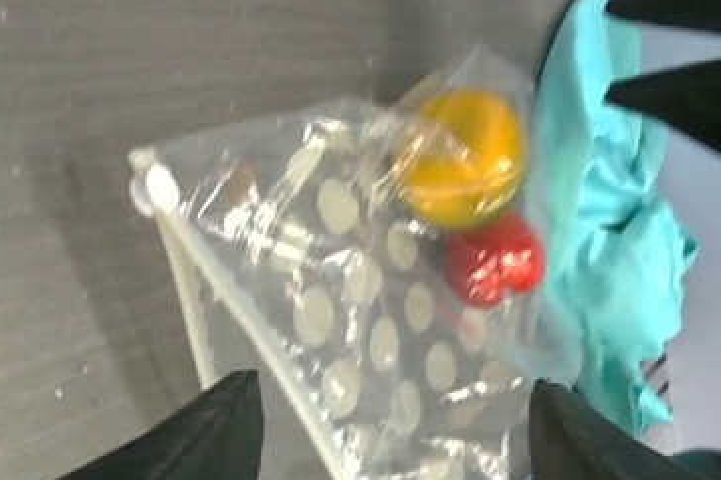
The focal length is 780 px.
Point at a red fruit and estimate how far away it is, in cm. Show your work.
Position in the image: (494, 258)
Edges: (448, 279), (542, 245)
Size in the image = √((542 − 448)² + (279 − 245)²) = 100 px
Physical size ≈ 5.8 cm
Depth = focal length × physical size / size in the image = 780 × 5.8 / 100 = 45.2 cm
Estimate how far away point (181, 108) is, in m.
0.323
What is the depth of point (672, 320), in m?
0.693
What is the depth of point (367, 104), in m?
0.426
